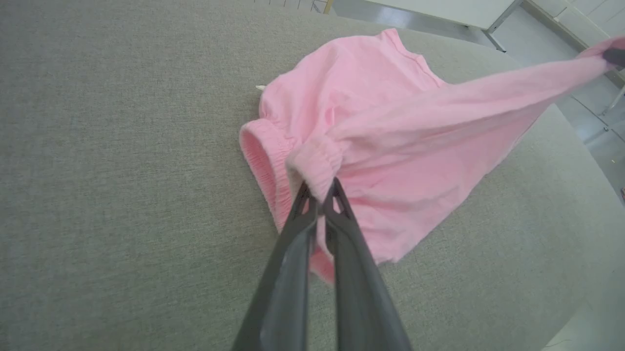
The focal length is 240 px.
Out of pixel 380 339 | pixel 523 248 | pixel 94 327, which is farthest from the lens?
pixel 523 248

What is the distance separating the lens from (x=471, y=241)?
0.767 ft

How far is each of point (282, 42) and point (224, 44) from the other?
6.7 cm

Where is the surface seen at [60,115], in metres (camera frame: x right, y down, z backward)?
(-0.178, -0.036, -0.164)

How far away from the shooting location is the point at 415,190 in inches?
7.85

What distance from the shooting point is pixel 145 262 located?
14.3 centimetres

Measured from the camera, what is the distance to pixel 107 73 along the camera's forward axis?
190 mm

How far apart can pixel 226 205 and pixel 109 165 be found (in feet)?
0.270

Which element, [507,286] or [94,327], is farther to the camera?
[507,286]

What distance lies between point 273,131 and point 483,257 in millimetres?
237

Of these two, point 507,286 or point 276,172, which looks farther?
point 507,286

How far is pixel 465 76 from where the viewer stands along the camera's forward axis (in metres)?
0.384

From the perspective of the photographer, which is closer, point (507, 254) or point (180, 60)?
point (180, 60)

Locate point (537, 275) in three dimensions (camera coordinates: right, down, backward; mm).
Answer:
(252, 121, -251)

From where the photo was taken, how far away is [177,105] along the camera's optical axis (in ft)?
0.639

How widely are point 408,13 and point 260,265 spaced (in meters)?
1.384

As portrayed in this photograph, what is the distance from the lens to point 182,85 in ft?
0.674

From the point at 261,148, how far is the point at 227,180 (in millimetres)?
35

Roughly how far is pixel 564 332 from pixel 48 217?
1.548 ft

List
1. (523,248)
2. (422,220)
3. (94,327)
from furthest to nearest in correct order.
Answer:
(523,248) > (422,220) > (94,327)

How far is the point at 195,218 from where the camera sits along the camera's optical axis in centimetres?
16.2

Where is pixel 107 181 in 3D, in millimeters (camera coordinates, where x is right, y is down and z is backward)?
(-134, 10, -155)

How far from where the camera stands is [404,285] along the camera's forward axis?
19.1cm
